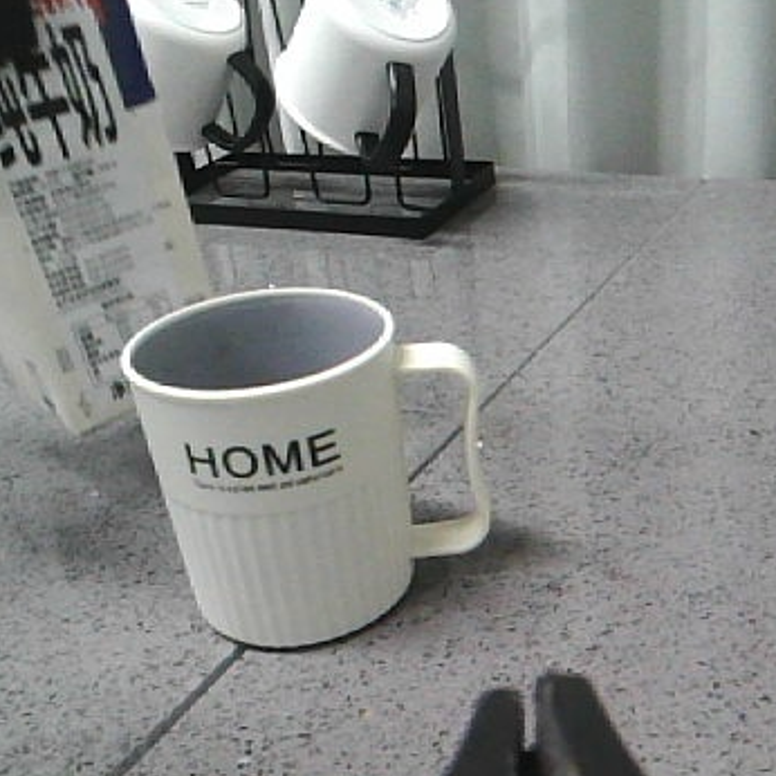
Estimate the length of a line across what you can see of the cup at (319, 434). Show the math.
Real size ≈ 11.4 cm
Edge pixels: (274, 291), (376, 616)
Apparent size = sqrt((376 - 274)^2 + (616 - 291)^2) = 341 px
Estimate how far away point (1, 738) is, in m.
0.33
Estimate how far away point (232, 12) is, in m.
0.70
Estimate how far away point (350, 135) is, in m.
0.68
